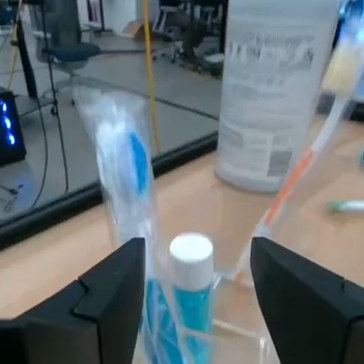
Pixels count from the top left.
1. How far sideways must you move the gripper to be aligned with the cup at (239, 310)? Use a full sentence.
I need to move sideways to line up with the cup at (239, 310), and the move is 4.5 cm to the right.
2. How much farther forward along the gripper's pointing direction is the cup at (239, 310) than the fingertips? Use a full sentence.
Counting only the direction the gripper points, the cup at (239, 310) is ahead of the jaw tips by 11.0 cm.
